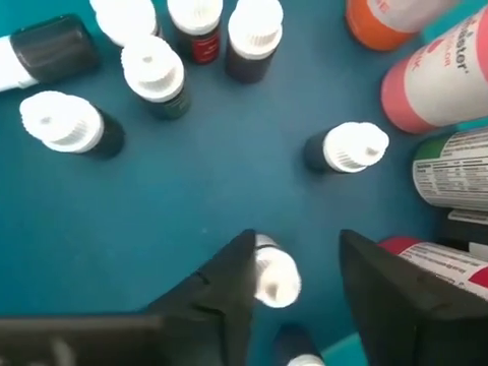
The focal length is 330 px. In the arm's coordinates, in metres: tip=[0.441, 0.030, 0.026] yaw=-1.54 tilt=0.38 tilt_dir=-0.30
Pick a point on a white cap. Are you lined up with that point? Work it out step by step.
White cap: pixel (60, 118)
Going straight down, the gripper lands at: (278, 225)
Offset right in the picture ≈ -0.072 m
Offset up in the picture ≈ 0.037 m
Picture right, in the arm's axes = (cos(yaw), sin(yaw)) = (cos(-1.54), sin(-1.54)) = (0.031, -1.000)
Picture up, in the arm's axes = (-sin(yaw), cos(yaw)) = (1.000, 0.031)
Move = offset right · picture right + offset up · picture up = -0.072 · (0.031, -1.000) + 0.037 · (1.000, 0.031) = (0.035, 0.073) m
Goal = tip + move = (0.441, 0.030) + (0.035, 0.073) = (0.476, 0.103) m
Distance to move = √(0.035² + 0.073²) = 0.081 m
Lined up (within 0.02 m)? 0.081 ≥ 0.02, so no
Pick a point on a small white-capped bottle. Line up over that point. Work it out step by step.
Small white-capped bottle: pixel (154, 66)
Going straight down, the gripper lands at: (278, 225)
Offset right in the picture ≈ -0.046 m
Offset up in the picture ≈ 0.054 m
Picture right, in the arm's axes = (cos(yaw), sin(yaw)) = (cos(-1.54), sin(-1.54)) = (0.031, -1.000)
Picture up, in the arm's axes = (-sin(yaw), cos(yaw)) = (1.000, 0.031)
Move = offset right · picture right + offset up · picture up = -0.046 · (0.031, -1.000) + 0.054 · (1.000, 0.031) = (0.053, 0.048) m
Goal = tip + move = (0.441, 0.030) + (0.053, 0.048) = (0.494, 0.078) m
Distance to move = √(0.053² + 0.048²) = 0.072 m
Lined up before the move (within 0.02 m)? 0.072 ≥ 0.02, so no
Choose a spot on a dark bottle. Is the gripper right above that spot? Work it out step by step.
Dark bottle: pixel (47, 52)
Going straight down, the gripper lands at: (278, 225)
Offset right in the picture ≈ -0.088 m
Offset up in the picture ≈ 0.066 m
Picture right, in the arm's axes = (cos(yaw), sin(yaw)) = (cos(-1.54), sin(-1.54)) = (0.031, -1.000)
Picture up, in the arm's axes = (-sin(yaw), cos(yaw)) = (1.000, 0.031)
Move = offset right · picture right + offset up · picture up = -0.088 · (0.031, -1.000) + 0.066 · (1.000, 0.031) = (0.063, 0.090) m
Goal = tip + move = (0.441, 0.030) + (0.063, 0.090) = (0.504, 0.120) m
Distance to move = √(0.063² + 0.090²) = 0.110 m
Lined up (within 0.02 m)? 0.110 ≥ 0.02, so no
